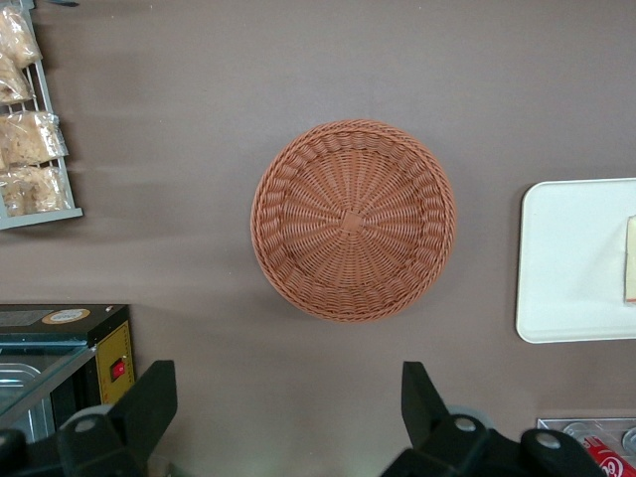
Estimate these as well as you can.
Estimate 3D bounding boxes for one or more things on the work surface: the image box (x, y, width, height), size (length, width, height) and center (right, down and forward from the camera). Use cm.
round wicker basket: [251, 119, 204, 203], [28.5, 28.1, 6.1], [4.9, -2.2, 57.7] cm

